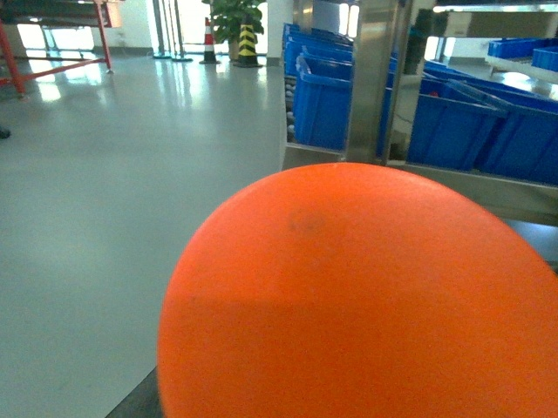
### Where along the depth axis is the spot at <538, 140>, counting from the camera? [cm] Answer in a sentence.
As far as I can tell, the spot at <538, 140> is 84.9 cm from the camera.

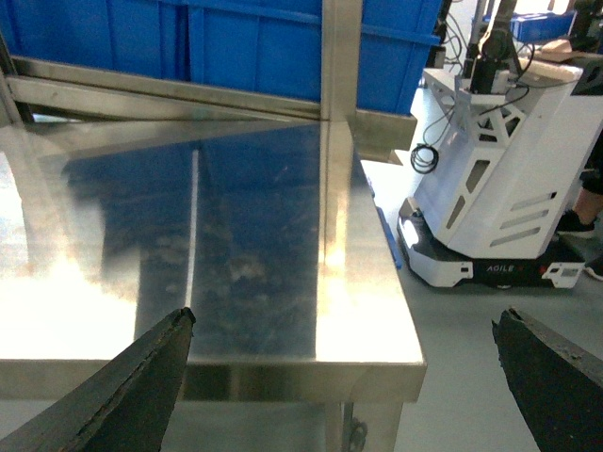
### Where along the depth axis is the spot at <127, 365>, counting from the camera? [cm] Answer in a sentence.
As far as I can tell, the spot at <127, 365> is 7.6 cm from the camera.

